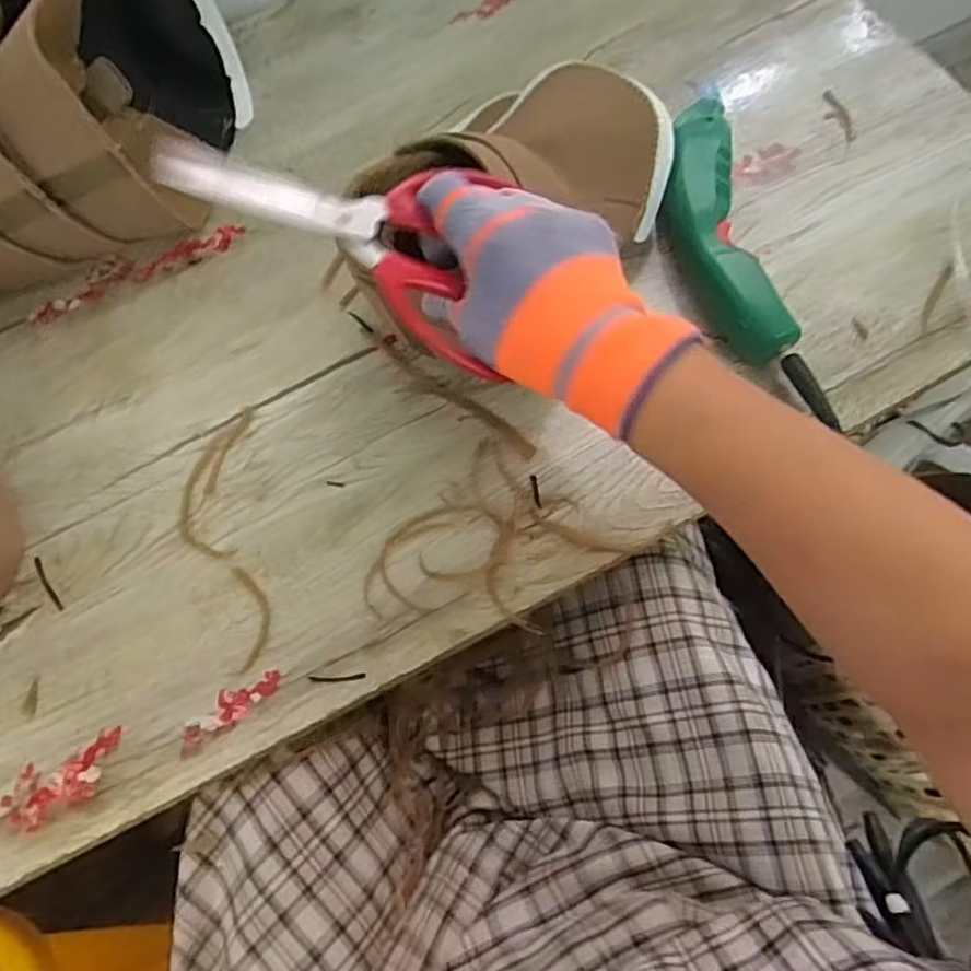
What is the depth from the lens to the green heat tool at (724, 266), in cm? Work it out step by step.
Opposite edges: (676, 117), (762, 367)
Physical size across the view ≈ 19.0 cm
Size in pixels = sqrt((762 - 676)^2 + (367 - 117)^2) = 264 px
Focal length ≈ 730 px
Depth = focal length * physical size / size in pixels = 730 * 19.0 / 264 = 52.5 cm
